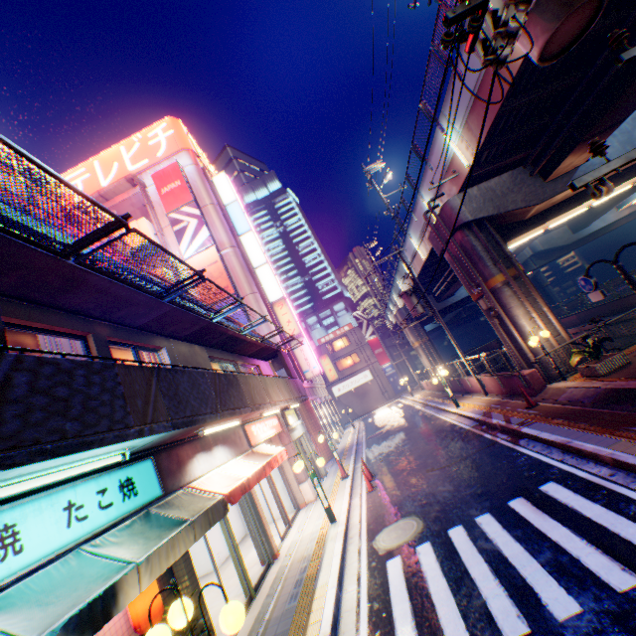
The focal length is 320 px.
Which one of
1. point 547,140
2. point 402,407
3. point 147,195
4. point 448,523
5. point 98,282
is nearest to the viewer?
point 98,282

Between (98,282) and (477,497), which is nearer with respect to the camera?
(98,282)

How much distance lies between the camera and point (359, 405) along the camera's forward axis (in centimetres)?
4628

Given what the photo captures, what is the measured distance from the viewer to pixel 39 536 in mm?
3803

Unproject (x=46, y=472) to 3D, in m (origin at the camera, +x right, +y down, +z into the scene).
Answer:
(-3.11, 1.77, 3.64)

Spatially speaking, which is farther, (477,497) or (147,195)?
(147,195)

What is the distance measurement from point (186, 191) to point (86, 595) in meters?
28.1

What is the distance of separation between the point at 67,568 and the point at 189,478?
323cm

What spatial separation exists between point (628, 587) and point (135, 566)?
242 inches

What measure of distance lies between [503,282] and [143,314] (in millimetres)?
14349

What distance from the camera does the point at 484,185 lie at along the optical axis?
14820 mm

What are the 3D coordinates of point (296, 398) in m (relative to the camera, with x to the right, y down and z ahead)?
(-1.06, 4.02, 15.80)

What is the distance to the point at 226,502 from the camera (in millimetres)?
6453

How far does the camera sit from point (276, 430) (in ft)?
45.4

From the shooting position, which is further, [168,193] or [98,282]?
[168,193]

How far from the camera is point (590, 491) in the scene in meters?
6.04

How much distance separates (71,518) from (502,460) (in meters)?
10.0

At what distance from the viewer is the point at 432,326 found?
60.8m

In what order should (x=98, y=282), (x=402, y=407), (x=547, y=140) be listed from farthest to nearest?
(x=402, y=407), (x=547, y=140), (x=98, y=282)

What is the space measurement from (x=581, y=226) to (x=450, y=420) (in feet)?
101

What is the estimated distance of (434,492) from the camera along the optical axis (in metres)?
9.34

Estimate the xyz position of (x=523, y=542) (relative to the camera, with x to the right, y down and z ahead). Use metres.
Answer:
(3.63, 3.96, 5.62)

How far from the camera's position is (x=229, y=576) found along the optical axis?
10188mm
